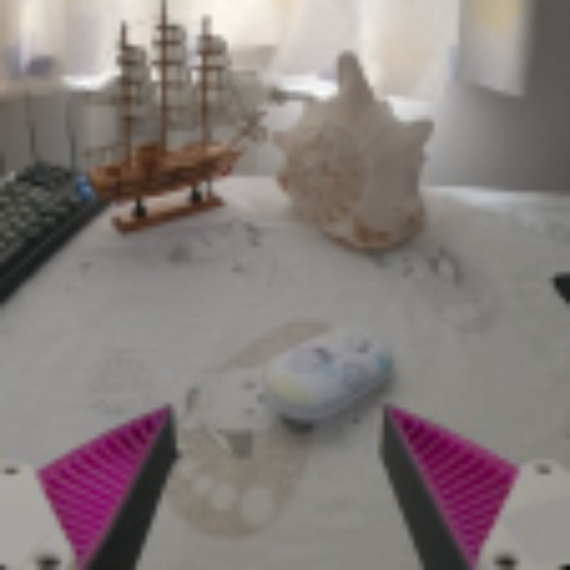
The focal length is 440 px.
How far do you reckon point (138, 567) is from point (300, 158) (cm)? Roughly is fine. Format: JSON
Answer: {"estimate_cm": 42}
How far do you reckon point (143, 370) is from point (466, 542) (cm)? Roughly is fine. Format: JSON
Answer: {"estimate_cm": 27}
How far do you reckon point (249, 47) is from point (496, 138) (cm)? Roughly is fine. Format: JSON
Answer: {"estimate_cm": 52}
